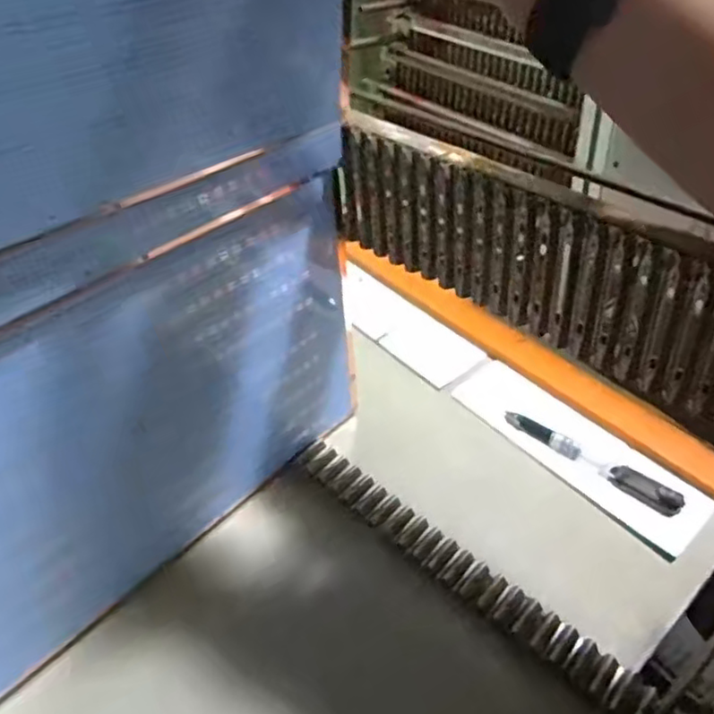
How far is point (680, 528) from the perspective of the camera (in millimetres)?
427

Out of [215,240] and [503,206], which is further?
[215,240]

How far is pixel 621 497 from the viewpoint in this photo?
45.0 cm

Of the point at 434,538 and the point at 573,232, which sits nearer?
the point at 573,232

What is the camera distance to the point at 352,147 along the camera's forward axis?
0.37 metres

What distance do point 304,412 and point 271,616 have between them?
0.424ft

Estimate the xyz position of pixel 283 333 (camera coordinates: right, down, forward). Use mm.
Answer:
(-46, -17, 437)

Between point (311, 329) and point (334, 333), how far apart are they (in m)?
0.03

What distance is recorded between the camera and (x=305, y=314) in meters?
0.43

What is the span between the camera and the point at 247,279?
41.7 centimetres

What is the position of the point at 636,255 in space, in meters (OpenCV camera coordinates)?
(0.123, -0.044, 0.270)

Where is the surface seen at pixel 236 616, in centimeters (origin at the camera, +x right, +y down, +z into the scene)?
(-7.1, 16.0, 45.0)

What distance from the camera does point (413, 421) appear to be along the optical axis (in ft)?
1.75

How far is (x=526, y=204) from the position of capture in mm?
300

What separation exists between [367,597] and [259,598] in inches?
2.75

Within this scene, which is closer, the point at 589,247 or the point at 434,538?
the point at 589,247

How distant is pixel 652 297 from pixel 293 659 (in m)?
0.31

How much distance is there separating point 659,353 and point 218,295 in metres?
0.26

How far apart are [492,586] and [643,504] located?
12.3 centimetres

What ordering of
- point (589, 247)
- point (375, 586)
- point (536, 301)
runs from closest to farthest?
point (589, 247), point (536, 301), point (375, 586)

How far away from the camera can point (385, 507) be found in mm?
465

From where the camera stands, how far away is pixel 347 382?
20.13 inches

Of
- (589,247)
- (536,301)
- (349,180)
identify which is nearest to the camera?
(589,247)
